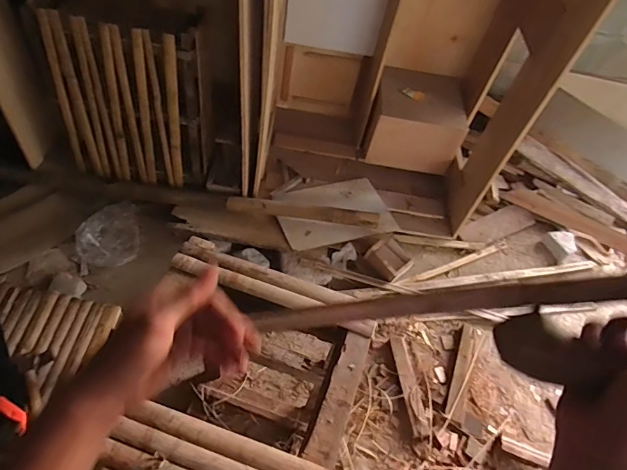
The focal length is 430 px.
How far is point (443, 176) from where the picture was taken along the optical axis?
1.990m

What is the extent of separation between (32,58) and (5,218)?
63.2 cm

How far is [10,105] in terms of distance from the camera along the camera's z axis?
1.641 m

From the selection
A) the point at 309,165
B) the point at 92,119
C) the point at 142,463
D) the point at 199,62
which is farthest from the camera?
the point at 309,165

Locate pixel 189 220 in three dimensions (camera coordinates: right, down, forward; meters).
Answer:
(-0.505, -0.058, 1.724)

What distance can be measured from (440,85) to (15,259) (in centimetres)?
192.4

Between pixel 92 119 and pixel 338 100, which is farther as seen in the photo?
pixel 338 100

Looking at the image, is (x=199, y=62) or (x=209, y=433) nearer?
(x=209, y=433)

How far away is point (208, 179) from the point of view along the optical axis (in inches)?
71.27

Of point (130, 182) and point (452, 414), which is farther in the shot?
point (130, 182)

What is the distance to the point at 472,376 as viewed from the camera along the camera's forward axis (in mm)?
1586

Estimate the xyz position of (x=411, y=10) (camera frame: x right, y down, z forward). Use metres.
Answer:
(0.401, -0.918, 1.768)

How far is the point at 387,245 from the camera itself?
1787 mm

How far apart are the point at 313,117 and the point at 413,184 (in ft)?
2.243

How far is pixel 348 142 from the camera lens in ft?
7.663

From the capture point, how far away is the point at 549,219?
2077 mm

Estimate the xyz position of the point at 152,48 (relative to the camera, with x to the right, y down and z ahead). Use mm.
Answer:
(-524, -605, 1373)

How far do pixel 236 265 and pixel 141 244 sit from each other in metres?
1.090

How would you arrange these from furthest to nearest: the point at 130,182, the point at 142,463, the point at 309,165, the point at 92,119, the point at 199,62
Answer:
the point at 309,165
the point at 130,182
the point at 92,119
the point at 199,62
the point at 142,463

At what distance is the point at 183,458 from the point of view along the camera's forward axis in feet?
2.099

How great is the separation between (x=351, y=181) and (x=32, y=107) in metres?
1.370

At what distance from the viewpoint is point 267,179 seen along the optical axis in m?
1.904

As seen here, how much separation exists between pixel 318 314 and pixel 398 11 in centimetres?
165.1
